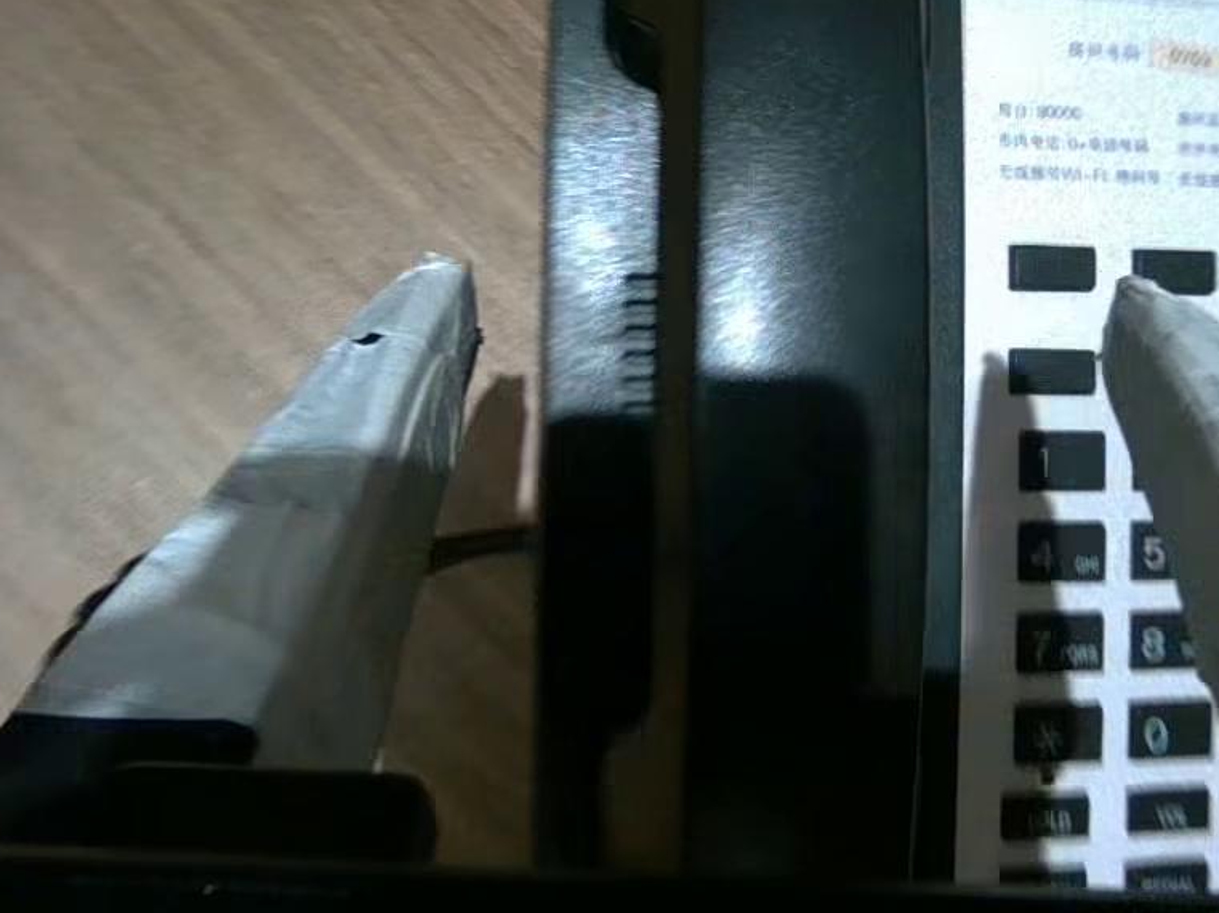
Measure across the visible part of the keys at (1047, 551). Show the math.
Actual size ≈ 1.6 cm
Endpoints: (1017, 551), (1104, 551)
Apparent size = 1104 − 1017 = 87 px
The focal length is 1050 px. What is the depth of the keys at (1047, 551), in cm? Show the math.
Depth = focal length × actual size / apparent size = 1050 × 1.6 / 87 = 19.3 cm
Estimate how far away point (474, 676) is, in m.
0.208
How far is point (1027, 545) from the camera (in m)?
0.186
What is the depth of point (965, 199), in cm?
18.9
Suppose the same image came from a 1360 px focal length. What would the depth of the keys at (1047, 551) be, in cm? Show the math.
Depth = focal length × actual size / apparent size = 1360 × 1.6 / 87 = 25.0 cm
